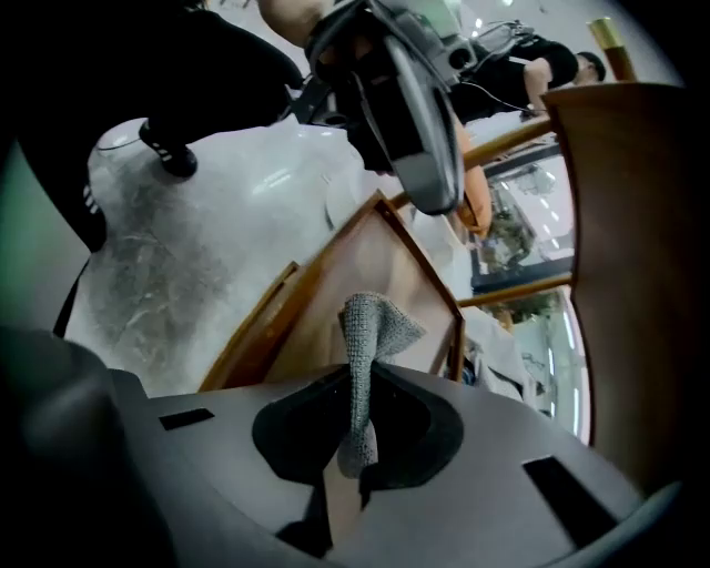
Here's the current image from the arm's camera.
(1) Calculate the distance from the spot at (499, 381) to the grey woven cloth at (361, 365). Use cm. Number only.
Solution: 46.6
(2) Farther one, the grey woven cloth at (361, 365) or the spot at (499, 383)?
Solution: spot at (499, 383)
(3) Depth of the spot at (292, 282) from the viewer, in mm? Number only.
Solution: 98
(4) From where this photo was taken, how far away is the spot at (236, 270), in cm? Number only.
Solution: 42.1
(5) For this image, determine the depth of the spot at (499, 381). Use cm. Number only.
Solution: 31.9
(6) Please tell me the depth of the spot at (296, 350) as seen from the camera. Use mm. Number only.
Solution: 104
